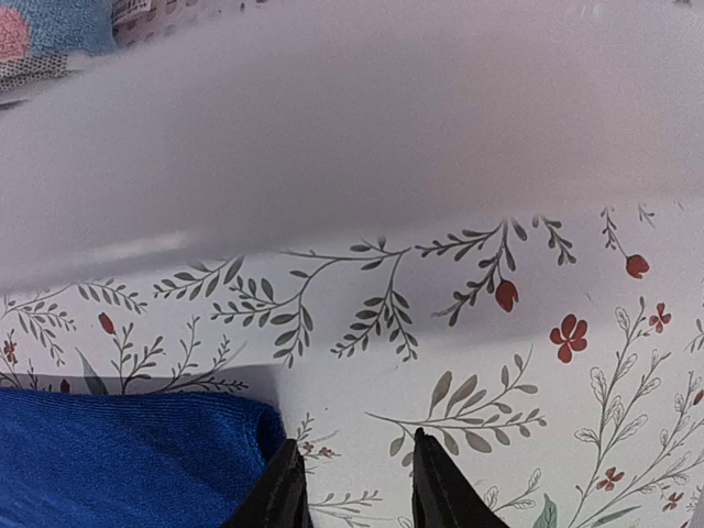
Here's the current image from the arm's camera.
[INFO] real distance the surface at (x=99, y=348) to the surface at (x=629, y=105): 23.8 cm.
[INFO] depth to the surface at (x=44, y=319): 13.4 cm.
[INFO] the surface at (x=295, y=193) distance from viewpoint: 12.2 cm.
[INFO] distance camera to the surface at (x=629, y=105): 10.9 cm.
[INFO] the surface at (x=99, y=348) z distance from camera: 13.2 cm.
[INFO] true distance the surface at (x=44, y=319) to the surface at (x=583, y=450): 24.6 cm.
